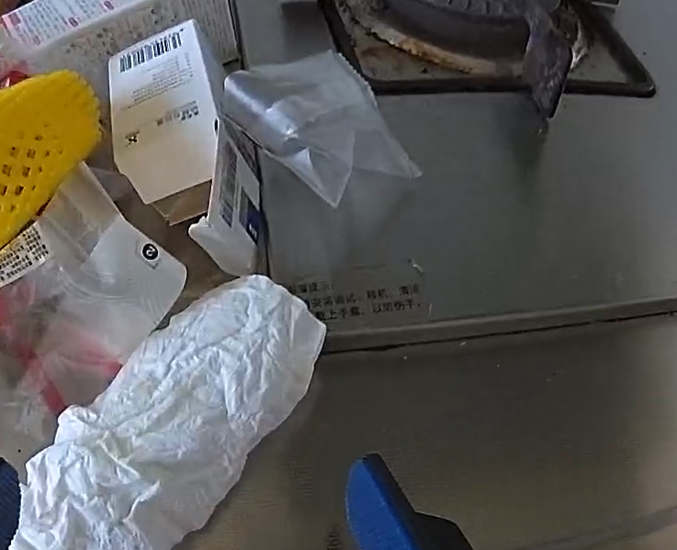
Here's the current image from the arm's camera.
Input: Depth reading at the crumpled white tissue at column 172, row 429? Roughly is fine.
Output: 16 cm
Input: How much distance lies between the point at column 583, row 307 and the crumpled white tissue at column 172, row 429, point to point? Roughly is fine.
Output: 16 cm
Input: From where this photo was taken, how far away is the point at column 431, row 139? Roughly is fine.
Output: 25 cm
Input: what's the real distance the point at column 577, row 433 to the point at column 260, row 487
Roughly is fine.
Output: 12 cm
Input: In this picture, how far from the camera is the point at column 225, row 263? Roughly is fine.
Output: 21 cm
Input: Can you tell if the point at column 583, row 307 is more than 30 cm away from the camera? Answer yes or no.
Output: no
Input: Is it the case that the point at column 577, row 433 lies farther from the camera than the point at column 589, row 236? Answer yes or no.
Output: no
